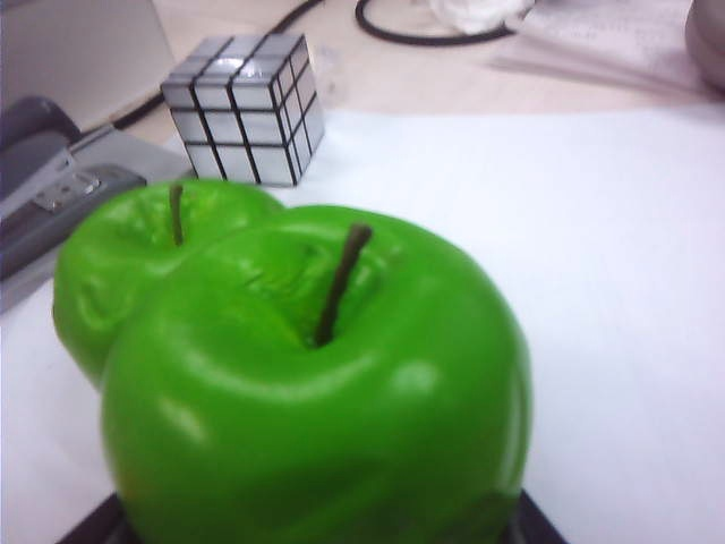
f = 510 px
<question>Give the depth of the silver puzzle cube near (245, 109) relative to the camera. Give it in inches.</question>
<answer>~9.7 in</answer>
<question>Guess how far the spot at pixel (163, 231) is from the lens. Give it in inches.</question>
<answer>~5.7 in</answer>
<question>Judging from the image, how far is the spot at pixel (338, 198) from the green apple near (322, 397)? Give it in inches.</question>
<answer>~7.9 in</answer>
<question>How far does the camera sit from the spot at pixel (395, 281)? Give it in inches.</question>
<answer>~3.4 in</answer>
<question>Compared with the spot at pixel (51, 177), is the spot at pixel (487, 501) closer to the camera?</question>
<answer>yes</answer>
